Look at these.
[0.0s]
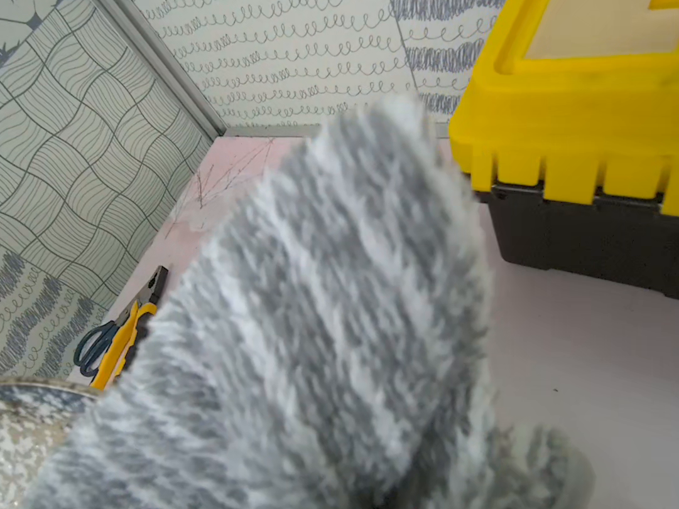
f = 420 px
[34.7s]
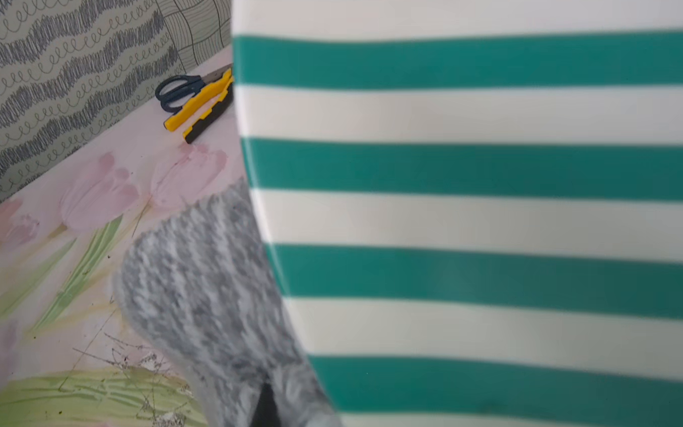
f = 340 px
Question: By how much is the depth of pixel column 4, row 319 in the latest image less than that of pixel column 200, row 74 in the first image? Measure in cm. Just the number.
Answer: 35.6

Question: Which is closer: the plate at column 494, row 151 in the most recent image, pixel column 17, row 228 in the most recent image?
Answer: plate at column 494, row 151 in the most recent image

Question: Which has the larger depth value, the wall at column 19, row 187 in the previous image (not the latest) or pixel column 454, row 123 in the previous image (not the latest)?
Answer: wall at column 19, row 187 in the previous image (not the latest)

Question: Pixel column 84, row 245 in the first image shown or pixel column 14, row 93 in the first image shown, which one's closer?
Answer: pixel column 14, row 93 in the first image shown

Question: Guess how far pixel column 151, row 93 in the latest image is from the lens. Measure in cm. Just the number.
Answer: 50.9

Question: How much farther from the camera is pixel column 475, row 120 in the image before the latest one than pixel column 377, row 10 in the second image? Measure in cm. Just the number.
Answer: 19.7

